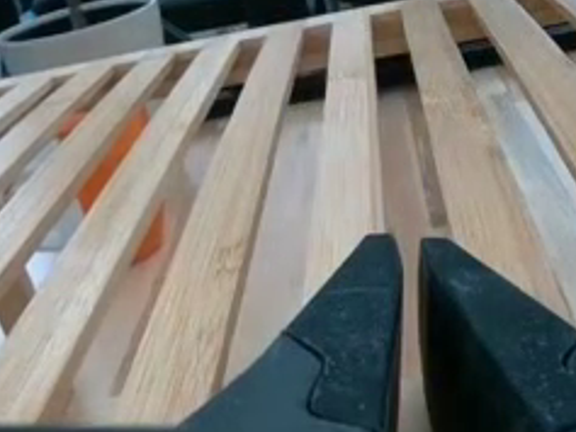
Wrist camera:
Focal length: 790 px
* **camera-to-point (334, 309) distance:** 0.081 m.
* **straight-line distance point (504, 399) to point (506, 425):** 0.002 m.
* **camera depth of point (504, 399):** 0.067 m.
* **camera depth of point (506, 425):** 0.066 m.
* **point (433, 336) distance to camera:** 0.089 m.
